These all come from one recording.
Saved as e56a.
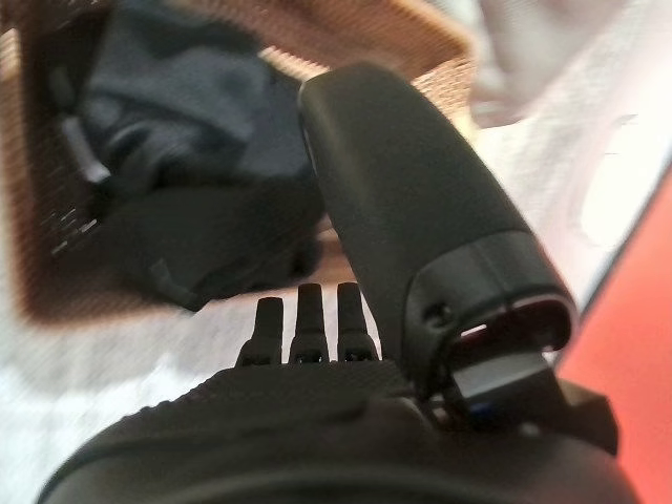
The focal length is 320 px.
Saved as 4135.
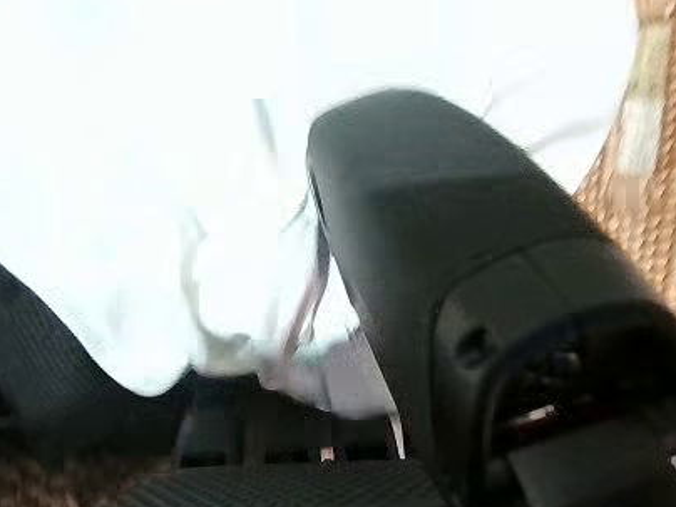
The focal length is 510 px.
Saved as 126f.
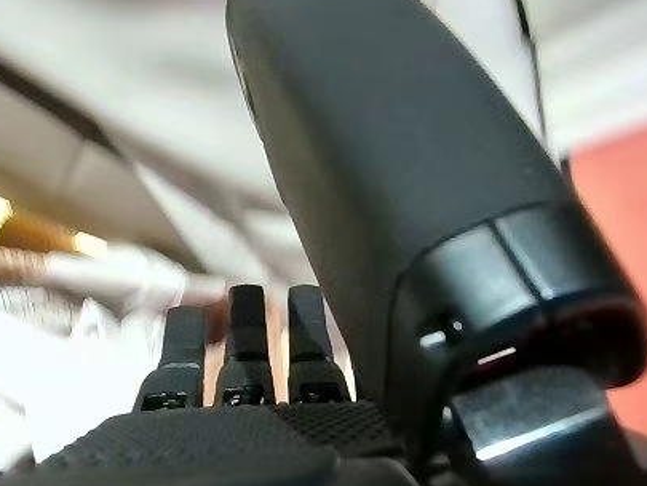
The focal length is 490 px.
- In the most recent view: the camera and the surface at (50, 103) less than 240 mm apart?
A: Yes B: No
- B
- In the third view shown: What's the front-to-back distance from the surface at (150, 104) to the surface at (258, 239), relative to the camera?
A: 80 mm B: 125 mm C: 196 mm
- B
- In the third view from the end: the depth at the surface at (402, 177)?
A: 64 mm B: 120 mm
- A
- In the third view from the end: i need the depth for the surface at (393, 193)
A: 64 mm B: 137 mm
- A
